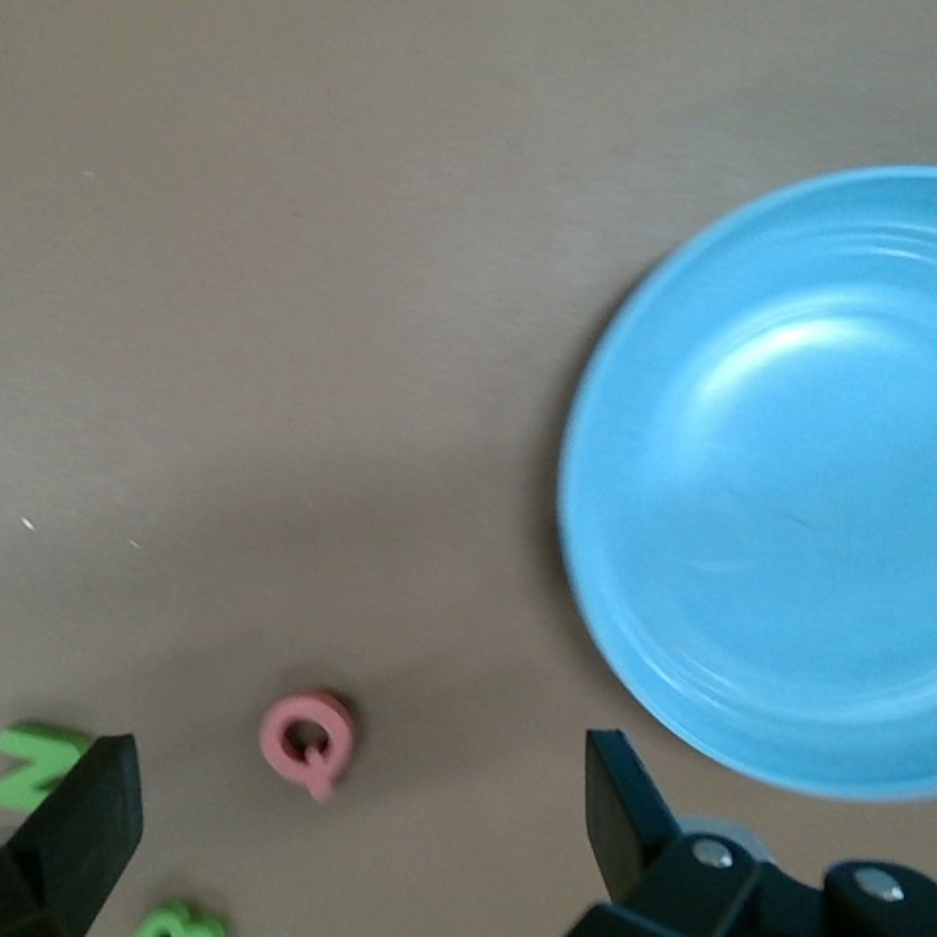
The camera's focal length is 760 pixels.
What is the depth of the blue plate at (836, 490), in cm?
24.3
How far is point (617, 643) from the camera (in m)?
0.244
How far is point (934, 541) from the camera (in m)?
0.255
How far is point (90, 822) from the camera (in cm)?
12.5
